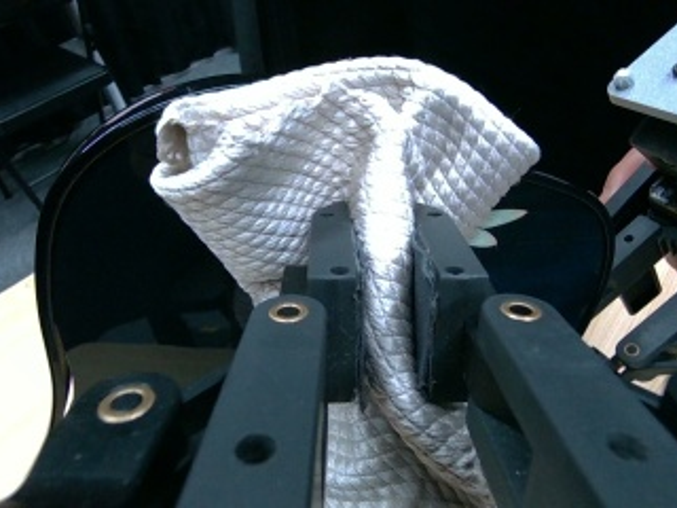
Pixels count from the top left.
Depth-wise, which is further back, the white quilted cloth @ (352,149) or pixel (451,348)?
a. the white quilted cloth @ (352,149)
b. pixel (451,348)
a

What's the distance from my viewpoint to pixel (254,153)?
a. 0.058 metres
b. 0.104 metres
b

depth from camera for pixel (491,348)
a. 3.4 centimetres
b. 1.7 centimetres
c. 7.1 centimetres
c

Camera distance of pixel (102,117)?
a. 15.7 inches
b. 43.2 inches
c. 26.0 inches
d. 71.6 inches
d

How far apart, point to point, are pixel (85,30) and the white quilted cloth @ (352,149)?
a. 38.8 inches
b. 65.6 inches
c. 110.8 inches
b

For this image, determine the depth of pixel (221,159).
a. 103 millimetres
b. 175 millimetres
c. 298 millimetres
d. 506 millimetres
a

